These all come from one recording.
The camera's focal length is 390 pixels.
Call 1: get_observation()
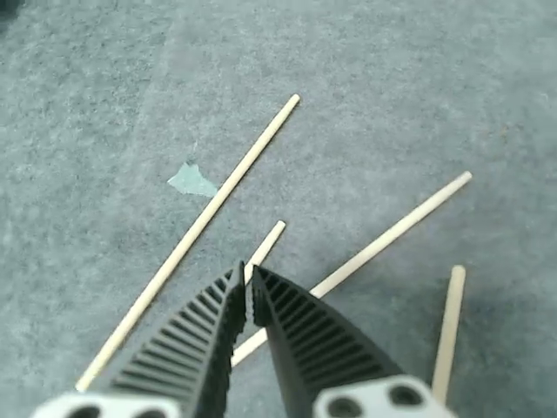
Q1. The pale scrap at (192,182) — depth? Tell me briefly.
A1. Looks like 8.7in.

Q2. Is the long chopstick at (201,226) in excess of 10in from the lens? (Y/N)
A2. N

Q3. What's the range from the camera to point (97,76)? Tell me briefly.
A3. Depth: 10.3in.

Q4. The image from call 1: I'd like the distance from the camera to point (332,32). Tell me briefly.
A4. It's 9.7in away.

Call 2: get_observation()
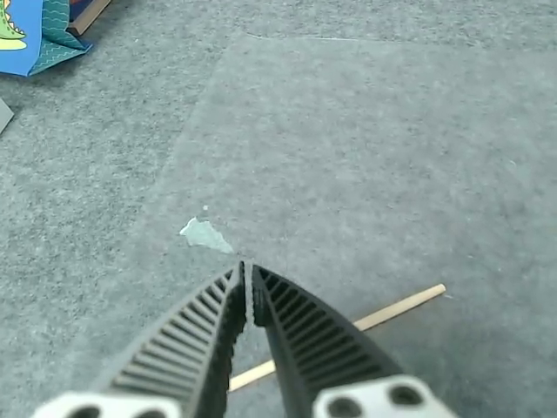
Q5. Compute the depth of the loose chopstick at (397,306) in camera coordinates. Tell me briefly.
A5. 8.2in, roughly.

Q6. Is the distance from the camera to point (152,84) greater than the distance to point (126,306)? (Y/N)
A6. Y

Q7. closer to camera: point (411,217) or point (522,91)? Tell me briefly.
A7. Pretty sure it's point (411,217).

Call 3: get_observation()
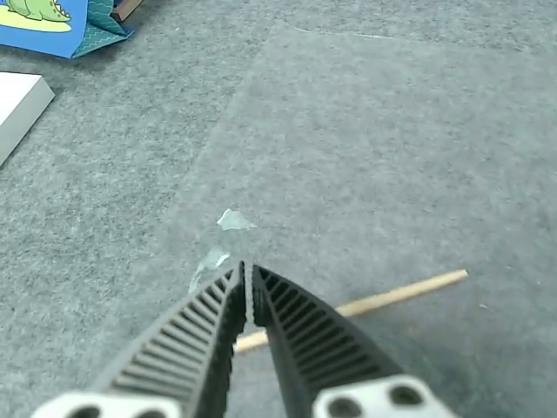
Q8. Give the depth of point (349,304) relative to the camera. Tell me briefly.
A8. Approximately 8.4in.

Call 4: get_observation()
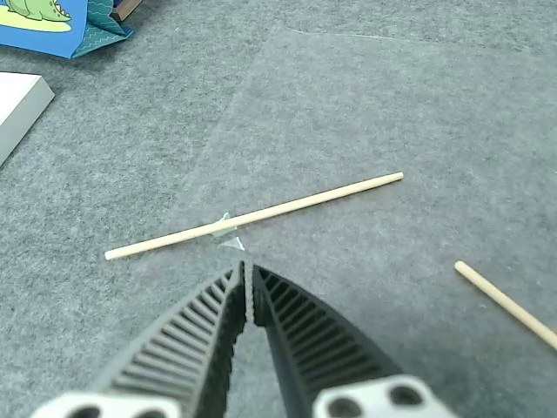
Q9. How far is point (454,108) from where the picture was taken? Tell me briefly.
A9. Estimated at 11.1in.

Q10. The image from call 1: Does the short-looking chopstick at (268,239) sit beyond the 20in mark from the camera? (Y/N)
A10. N

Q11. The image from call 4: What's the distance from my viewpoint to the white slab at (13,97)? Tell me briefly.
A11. I'd say 12.1in.

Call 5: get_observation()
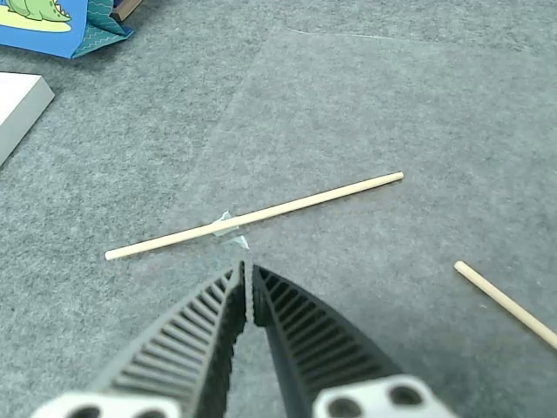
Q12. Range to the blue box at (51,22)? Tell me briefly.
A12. That's 13.1in.

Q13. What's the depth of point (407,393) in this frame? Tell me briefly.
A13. I'd say 3.0in.

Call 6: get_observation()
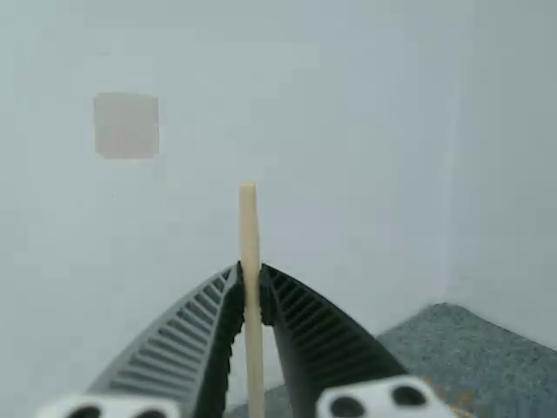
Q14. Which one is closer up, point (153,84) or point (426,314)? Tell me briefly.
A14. That would be point (153,84).

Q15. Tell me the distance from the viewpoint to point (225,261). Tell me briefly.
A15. 18.0in or so.

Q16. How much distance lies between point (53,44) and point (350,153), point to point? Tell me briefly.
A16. They're about 14.3in apart.

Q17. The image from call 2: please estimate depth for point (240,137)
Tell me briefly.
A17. Looks like 11.4in.

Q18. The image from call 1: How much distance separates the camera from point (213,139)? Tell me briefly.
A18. 9.0in from the camera.

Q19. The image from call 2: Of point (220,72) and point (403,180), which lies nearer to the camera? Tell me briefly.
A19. Point (403,180) is closest.

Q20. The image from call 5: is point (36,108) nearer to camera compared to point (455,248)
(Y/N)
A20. N

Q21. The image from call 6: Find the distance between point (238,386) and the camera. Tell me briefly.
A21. Its depth is about 19.5in.

